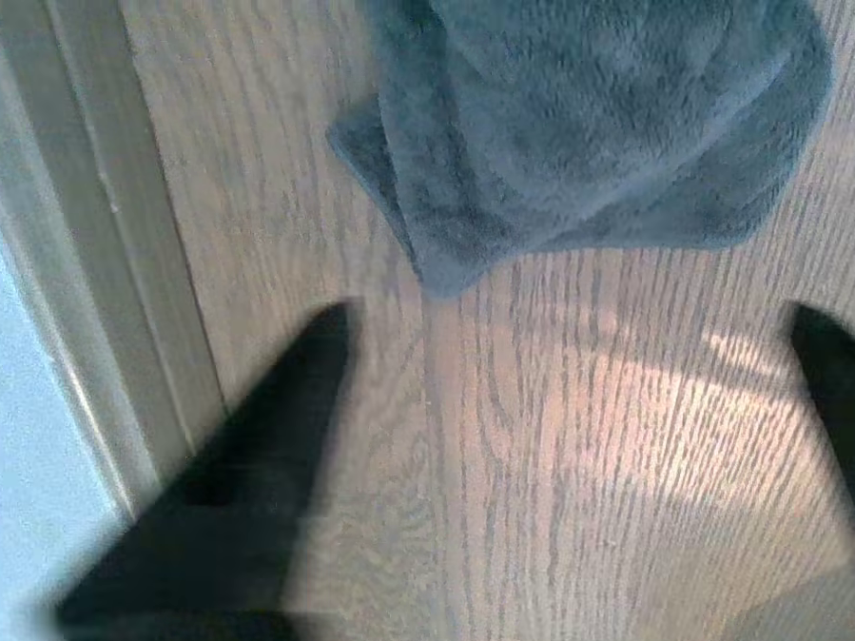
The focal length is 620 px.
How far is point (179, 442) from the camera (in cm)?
30.1
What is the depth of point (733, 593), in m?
0.375
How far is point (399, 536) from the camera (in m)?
0.379
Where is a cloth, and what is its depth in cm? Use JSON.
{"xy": [576, 124], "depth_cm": 20.4}
